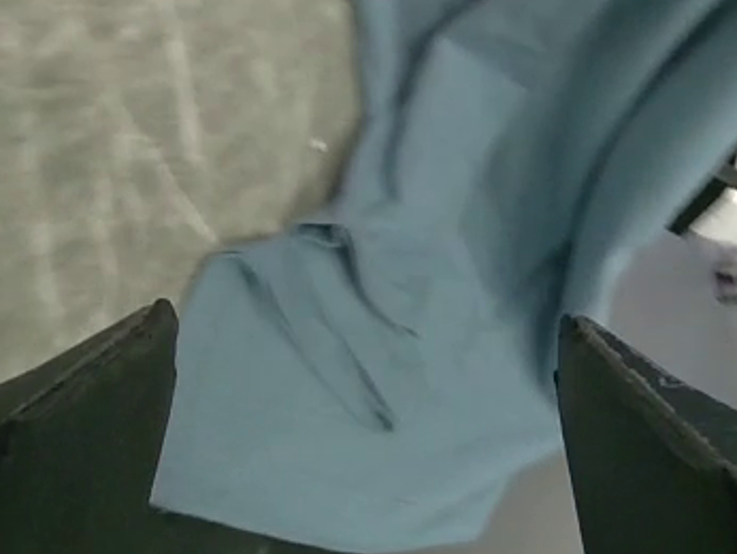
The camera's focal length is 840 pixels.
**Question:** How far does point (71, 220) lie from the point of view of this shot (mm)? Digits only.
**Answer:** 350

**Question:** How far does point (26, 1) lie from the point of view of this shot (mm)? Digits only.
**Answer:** 338

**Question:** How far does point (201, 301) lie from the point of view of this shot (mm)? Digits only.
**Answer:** 395

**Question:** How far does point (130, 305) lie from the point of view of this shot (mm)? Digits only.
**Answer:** 370

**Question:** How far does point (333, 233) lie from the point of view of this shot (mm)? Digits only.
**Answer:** 442

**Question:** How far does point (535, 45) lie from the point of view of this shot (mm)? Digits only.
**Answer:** 468

